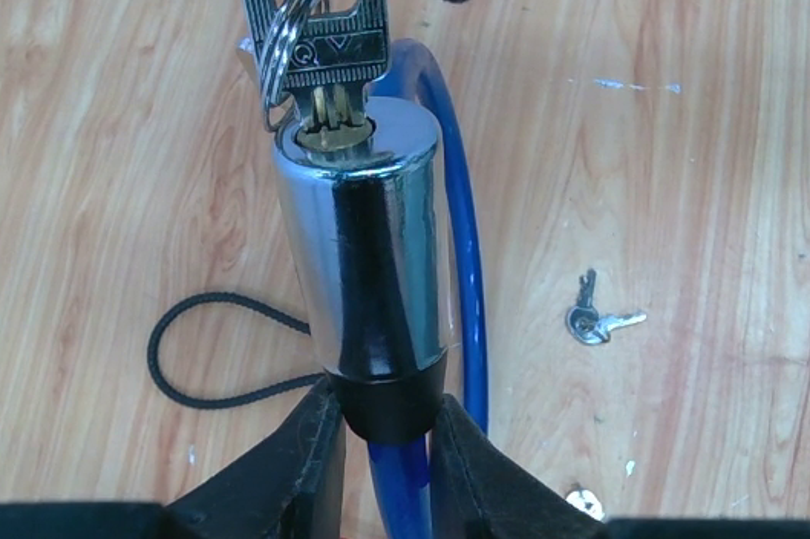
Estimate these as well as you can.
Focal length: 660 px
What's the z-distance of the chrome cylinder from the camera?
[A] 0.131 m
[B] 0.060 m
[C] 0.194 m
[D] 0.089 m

[D]

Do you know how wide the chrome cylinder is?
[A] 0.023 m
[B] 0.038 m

[A]

